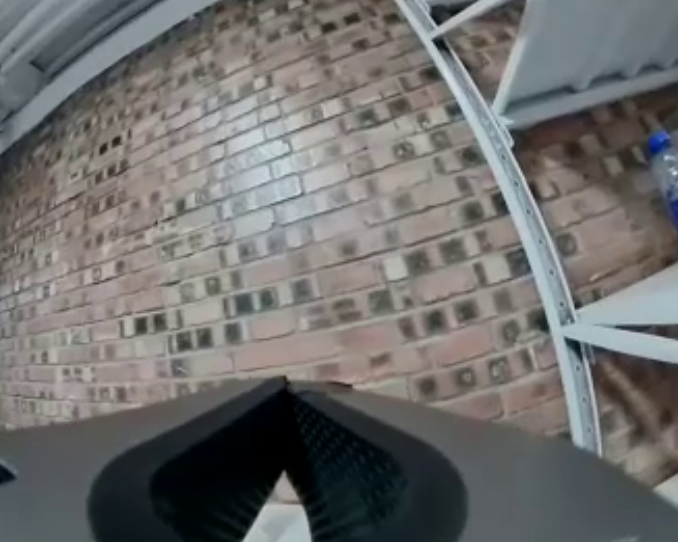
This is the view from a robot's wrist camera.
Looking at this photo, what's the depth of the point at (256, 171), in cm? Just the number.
73.9

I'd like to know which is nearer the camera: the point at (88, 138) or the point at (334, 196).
point at (334, 196)

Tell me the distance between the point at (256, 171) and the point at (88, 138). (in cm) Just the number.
85.4

